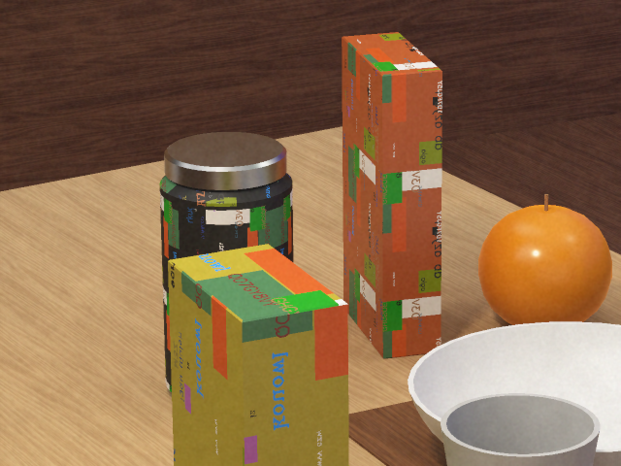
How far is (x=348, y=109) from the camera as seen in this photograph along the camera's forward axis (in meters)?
1.717

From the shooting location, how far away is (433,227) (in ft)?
5.498

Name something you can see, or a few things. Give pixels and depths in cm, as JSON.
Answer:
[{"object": "box", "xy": [392, 192], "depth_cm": 166.1}]

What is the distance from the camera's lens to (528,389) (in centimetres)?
160.5

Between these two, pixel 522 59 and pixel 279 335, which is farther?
pixel 522 59

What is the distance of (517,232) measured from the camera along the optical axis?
1.704m

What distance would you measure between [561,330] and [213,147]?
0.228m

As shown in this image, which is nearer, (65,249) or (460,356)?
(460,356)

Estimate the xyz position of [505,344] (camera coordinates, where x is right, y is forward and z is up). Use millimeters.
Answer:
(113, 1613, -64)

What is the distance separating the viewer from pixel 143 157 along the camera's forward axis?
4.703 metres

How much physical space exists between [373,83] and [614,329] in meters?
0.205

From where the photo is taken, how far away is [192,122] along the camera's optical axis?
15.502 ft

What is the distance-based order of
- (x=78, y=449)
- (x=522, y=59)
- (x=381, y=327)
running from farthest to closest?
(x=522, y=59) → (x=381, y=327) → (x=78, y=449)

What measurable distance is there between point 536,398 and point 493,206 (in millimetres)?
536

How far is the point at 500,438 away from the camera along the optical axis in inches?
56.79

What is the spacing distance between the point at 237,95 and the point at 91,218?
280.9 centimetres

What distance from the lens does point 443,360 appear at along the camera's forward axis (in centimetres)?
158.6

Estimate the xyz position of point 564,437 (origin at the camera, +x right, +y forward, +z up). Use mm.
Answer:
(130, 1433, -105)
